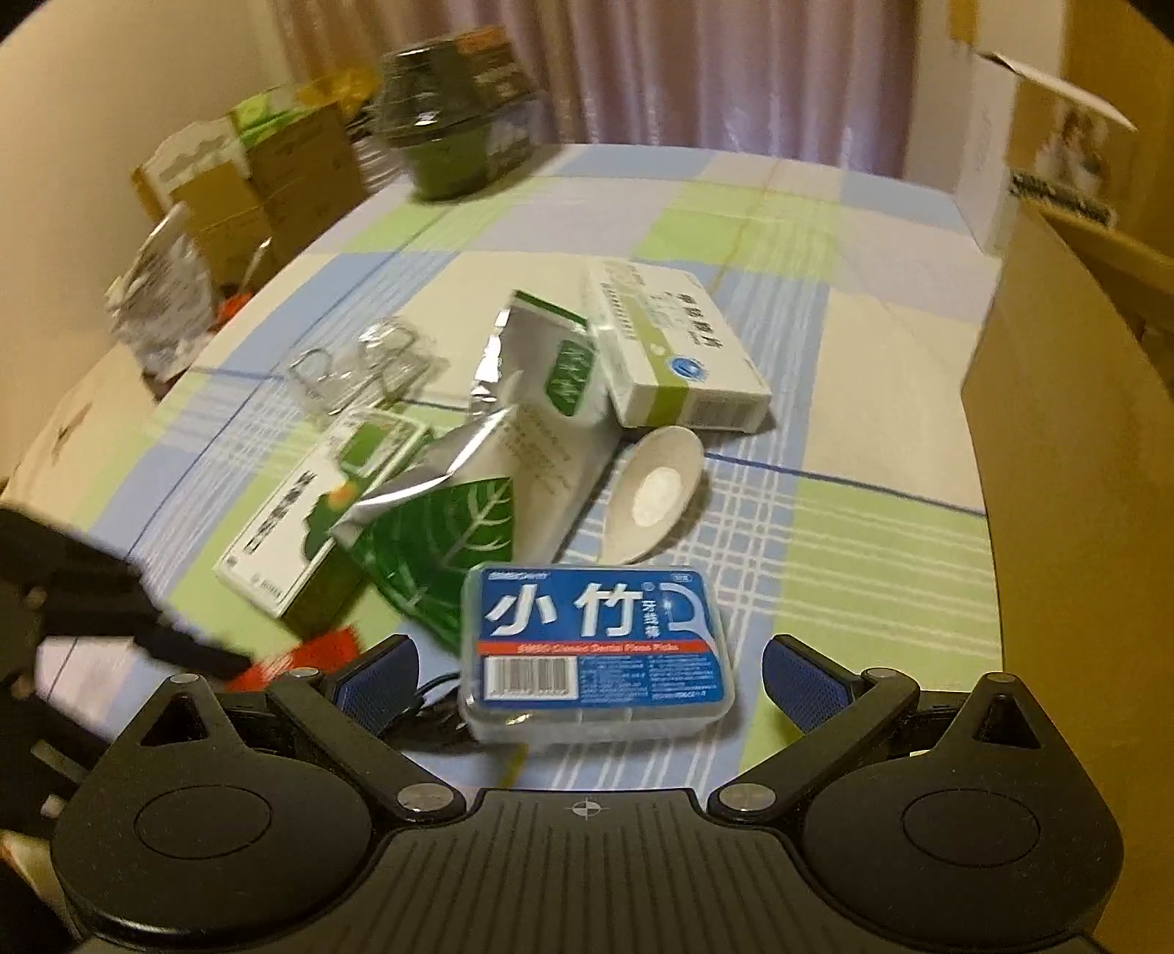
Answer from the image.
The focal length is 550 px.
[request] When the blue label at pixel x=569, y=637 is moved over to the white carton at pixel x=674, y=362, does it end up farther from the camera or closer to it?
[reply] farther
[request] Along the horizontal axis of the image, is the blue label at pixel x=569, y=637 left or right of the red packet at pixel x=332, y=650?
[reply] right
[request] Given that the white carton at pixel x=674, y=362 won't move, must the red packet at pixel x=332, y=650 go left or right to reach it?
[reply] right
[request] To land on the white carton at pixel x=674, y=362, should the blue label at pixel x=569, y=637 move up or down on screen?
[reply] up
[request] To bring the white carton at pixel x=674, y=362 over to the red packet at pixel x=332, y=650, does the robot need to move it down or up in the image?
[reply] down
